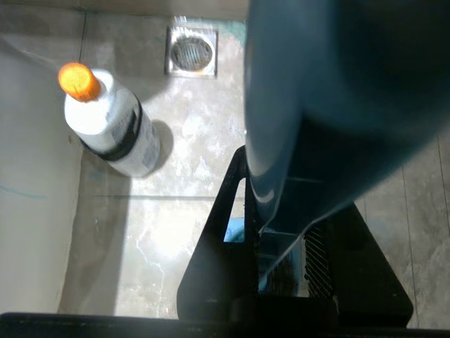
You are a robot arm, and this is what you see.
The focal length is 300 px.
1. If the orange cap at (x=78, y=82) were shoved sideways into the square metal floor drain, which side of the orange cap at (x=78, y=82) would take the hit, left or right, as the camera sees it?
right
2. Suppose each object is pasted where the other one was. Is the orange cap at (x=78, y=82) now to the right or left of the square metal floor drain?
right
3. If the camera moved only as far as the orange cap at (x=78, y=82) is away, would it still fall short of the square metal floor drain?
yes
